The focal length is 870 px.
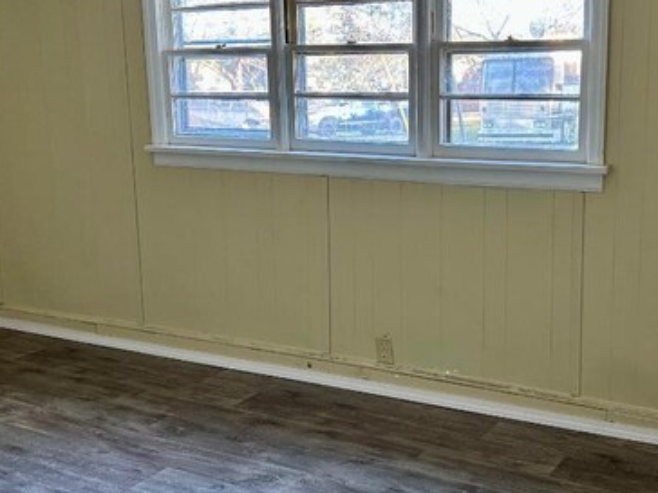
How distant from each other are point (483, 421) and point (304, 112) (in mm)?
1655

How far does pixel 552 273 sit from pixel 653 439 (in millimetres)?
779

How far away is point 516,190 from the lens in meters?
3.60

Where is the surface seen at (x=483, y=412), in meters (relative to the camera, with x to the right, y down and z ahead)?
(0.68, 0.73, 3.80)

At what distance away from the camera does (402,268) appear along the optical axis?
396 cm

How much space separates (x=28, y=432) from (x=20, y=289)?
5.67 feet

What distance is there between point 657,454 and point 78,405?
2546 millimetres

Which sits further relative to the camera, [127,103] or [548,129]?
[127,103]

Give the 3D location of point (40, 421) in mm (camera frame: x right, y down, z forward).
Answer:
(-1253, 766, 3921)

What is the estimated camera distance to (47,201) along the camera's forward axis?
511 cm

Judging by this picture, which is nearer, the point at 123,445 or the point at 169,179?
the point at 123,445

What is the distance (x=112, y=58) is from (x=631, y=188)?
9.07ft

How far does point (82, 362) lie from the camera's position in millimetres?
4717

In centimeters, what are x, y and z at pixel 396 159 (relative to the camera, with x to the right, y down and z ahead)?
(30, -38, 383)

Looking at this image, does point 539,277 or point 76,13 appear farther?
point 76,13

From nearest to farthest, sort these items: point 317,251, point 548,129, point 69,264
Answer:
point 548,129, point 317,251, point 69,264

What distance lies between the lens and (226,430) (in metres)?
3.73

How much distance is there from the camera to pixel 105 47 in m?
4.67

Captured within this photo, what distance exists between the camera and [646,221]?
3.34 m

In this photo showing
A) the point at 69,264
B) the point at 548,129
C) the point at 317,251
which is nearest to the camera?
the point at 548,129

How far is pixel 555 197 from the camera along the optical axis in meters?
3.52

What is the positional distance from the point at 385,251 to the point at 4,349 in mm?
2345

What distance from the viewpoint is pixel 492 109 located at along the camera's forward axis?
143 inches
